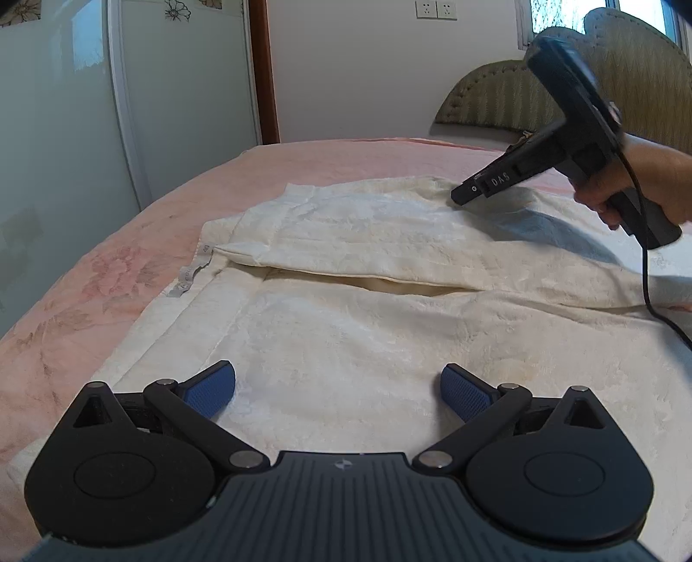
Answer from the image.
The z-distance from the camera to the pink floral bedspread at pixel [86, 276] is 0.219 m.
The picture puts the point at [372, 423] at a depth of 0.132 m.
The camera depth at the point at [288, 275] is 0.223 m.
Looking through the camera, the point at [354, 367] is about 0.158 m away.
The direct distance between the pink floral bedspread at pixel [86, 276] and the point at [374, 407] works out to 0.262 m.
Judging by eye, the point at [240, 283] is 0.216 m from the camera.
